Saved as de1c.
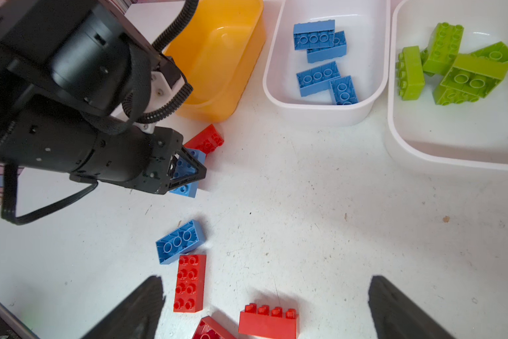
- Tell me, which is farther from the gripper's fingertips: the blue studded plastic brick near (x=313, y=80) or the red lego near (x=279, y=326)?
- The blue studded plastic brick
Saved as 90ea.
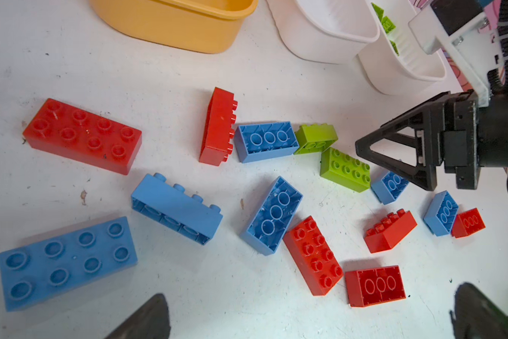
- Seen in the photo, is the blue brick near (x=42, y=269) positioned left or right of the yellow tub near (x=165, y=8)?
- Left
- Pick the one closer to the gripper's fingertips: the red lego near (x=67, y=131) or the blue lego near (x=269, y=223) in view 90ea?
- The blue lego
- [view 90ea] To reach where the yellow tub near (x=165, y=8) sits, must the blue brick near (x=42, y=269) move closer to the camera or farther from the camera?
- Farther
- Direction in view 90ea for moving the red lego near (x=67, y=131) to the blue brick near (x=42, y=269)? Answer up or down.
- Down
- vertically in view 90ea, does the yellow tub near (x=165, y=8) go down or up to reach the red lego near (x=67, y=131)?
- Down
